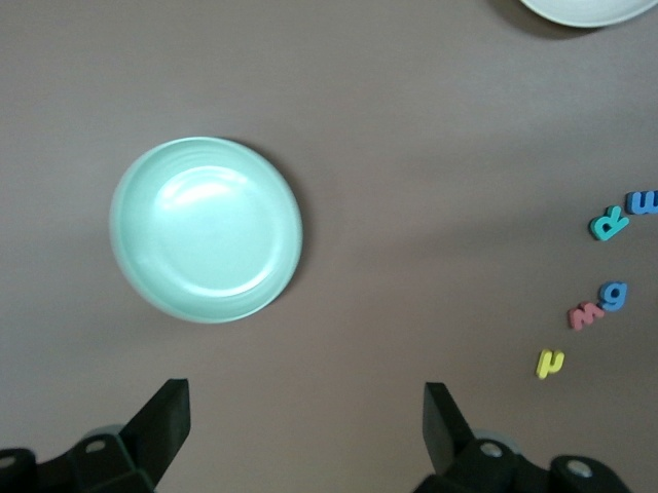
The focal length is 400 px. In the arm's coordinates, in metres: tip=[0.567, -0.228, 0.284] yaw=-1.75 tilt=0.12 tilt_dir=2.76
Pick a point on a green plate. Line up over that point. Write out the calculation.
Green plate: at (207, 221)
Where the gripper would land: (328, 254)
Gap right in the image ≈ -0.135 m
Gap up in the image ≈ 0.042 m
Image right, in the arm's axes = (cos(yaw), sin(yaw)) = (cos(-1.75), sin(-1.75)) = (-0.178, -0.984)
Image up, in the arm's axes = (-sin(yaw), cos(yaw)) = (0.984, -0.178)
Move = gap right × image right + gap up × image up = -0.135 × (-0.178, -0.984) + 0.042 × (0.984, -0.178) = (0.065, 0.125) m
Goal = tip + move = (0.567, -0.228) + (0.065, 0.125) = (0.632, -0.103) m
Length of the move = √(0.065² + 0.125²) = 0.141 m
Lined up already (within 0.02 m)? 0.141 ≥ 0.02, so no
